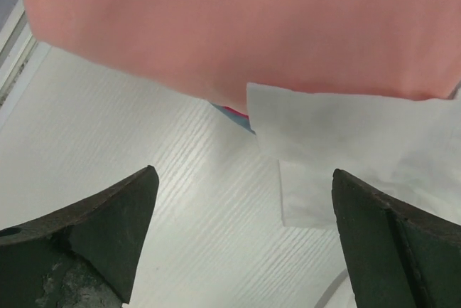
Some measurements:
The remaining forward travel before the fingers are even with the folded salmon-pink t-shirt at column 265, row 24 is 0.06 metres.
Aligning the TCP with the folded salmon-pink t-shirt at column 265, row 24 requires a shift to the right.
